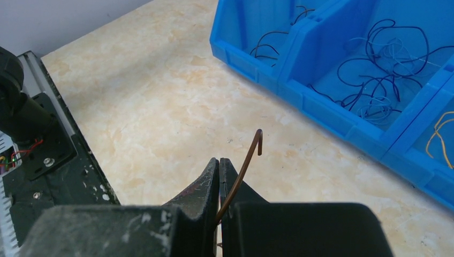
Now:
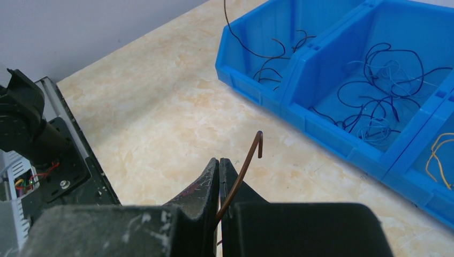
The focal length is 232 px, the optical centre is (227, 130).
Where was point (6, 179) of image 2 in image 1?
out of view
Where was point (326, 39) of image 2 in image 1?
[329, 11]
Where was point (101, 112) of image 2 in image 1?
[88, 89]
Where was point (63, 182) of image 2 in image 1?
[47, 160]
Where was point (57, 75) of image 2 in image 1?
[42, 50]
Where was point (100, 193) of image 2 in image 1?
[86, 171]
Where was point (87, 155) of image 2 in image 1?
[73, 132]
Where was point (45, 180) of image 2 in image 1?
[28, 157]
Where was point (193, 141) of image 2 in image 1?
[185, 119]
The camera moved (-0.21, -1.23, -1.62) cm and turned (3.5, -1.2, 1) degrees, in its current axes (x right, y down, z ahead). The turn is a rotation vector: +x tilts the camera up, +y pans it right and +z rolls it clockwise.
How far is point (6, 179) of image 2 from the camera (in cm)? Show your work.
In image 1: out of view, so can't triangulate
Depth by eye ~ 40.1 cm
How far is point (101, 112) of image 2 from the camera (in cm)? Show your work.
In image 1: (88, 89)
Lens distortion: small
Without the rotation = (88, 89) rotated by (-3.5, 1.2, -1) degrees = (95, 106)
Parallax in x = 95 - 101 = -6 px, too small to triangulate
Depth by eye ~ 47.8 cm
